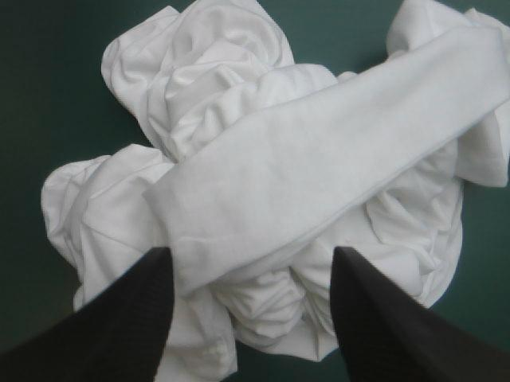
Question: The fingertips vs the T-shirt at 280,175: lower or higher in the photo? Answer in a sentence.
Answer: In the photo, the fingertips appear lower than the T-shirt at 280,175.

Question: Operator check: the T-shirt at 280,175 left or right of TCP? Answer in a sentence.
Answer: I'd say right.

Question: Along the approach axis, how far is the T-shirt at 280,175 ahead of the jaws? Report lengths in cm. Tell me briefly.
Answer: Roughly 6.6cm ahead of the tips.

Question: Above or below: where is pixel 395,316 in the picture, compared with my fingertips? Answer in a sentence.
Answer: Pixel 395,316 appears below the fingertips in the picture.

